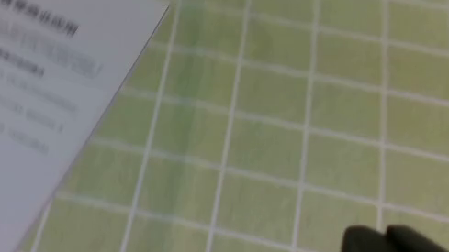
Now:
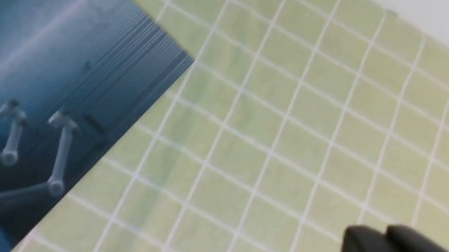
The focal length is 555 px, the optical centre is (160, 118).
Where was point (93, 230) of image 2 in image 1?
[110, 232]
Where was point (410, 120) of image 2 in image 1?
out of view
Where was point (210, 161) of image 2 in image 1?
[233, 107]
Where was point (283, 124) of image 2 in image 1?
[309, 37]
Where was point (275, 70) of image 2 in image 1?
out of view
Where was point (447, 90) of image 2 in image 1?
out of view
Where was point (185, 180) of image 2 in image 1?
[209, 139]
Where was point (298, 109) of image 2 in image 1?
[322, 15]
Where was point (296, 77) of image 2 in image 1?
out of view
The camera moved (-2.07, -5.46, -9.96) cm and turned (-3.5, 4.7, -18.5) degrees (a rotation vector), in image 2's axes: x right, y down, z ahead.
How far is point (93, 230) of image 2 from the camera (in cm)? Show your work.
In image 1: (110, 232)
Lens distortion: small
Without the rotation = (110, 232) rotated by (3.5, -4.7, 18.5) degrees = (37, 170)
Parallax in y = 170 − 230 = -60 px
Pixels from centre = 170 − 118 = 52 px
Depth = (focal length × move down − pixels from centre × move ahead) / parallax = (555 × (-5.46) − 52 × (-9.96)) / (-60) = (-3030.3 − (-517.92)) / (-60) = -2512.38 / (-60) = 41.9 cm
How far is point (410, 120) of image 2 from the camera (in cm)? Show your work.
In image 1: out of view, so can't triangulate
Depth ≈ 53.8 cm
